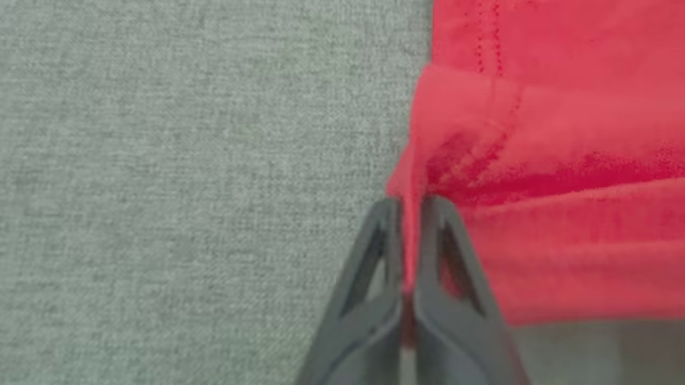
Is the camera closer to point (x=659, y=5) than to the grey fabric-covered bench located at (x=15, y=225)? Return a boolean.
False
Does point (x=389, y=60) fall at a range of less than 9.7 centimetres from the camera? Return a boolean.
False
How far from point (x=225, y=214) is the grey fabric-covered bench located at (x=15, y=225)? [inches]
About 1.8 inches
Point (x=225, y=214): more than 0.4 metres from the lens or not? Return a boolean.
False
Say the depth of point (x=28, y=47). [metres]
About 0.171 metres
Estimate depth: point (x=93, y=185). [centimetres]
About 15.0 centimetres
